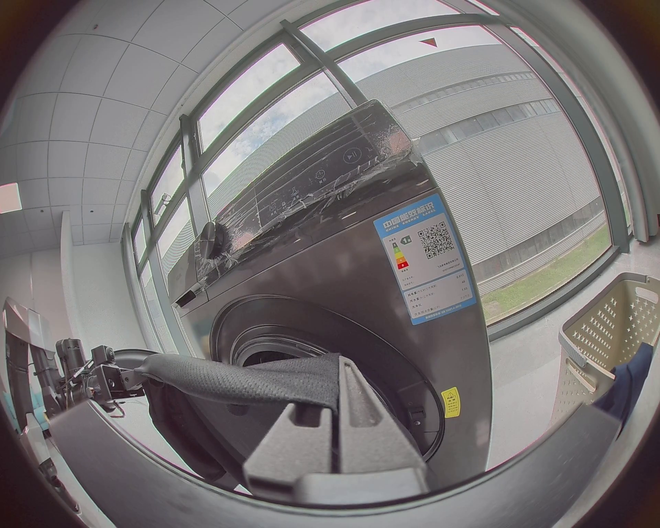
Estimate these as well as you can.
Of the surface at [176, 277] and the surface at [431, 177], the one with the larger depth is the surface at [176, 277].
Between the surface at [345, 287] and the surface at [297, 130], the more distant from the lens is the surface at [297, 130].
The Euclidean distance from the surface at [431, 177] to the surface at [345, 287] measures 14 centimetres.
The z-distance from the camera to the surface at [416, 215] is 15 centimetres.
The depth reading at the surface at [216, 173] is 132 centimetres.
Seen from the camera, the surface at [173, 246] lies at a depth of 178 centimetres.
